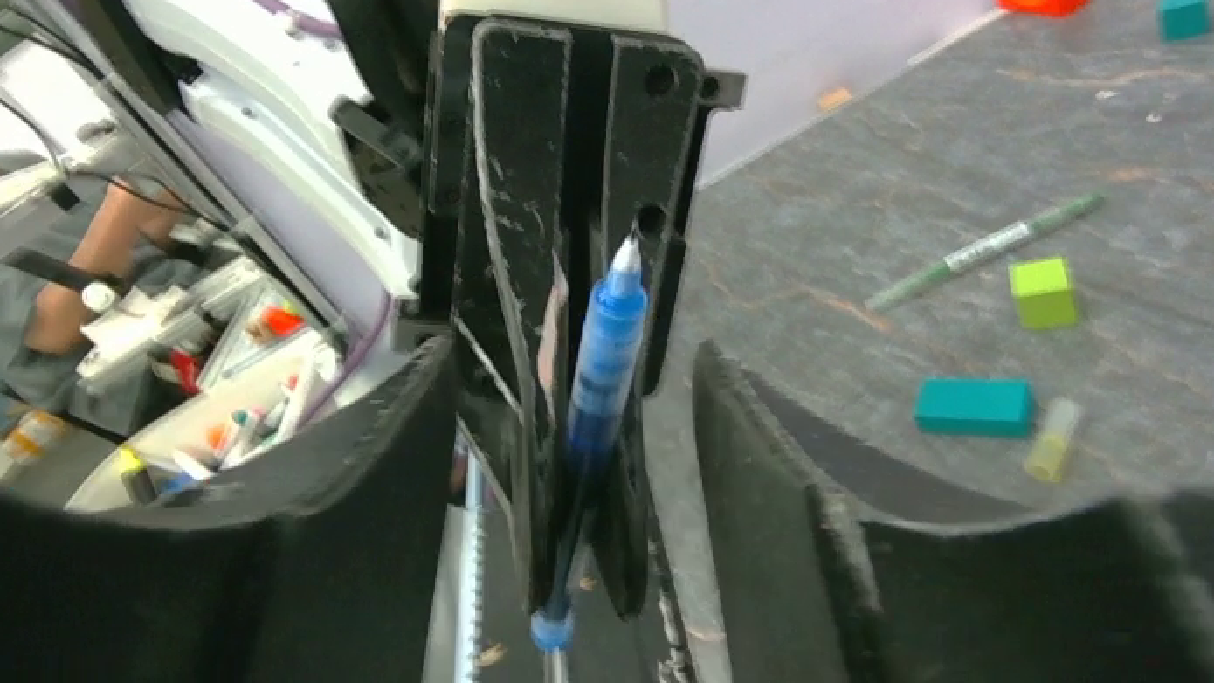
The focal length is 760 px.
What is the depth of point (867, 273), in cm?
49.3
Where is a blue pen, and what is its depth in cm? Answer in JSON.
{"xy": [620, 297], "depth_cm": 12.0}
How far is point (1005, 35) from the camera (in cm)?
62.9
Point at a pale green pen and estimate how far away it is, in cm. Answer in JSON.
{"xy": [1047, 220], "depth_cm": 43.6}
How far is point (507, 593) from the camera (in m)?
0.43
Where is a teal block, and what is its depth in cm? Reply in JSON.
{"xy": [965, 407], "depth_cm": 36.2}
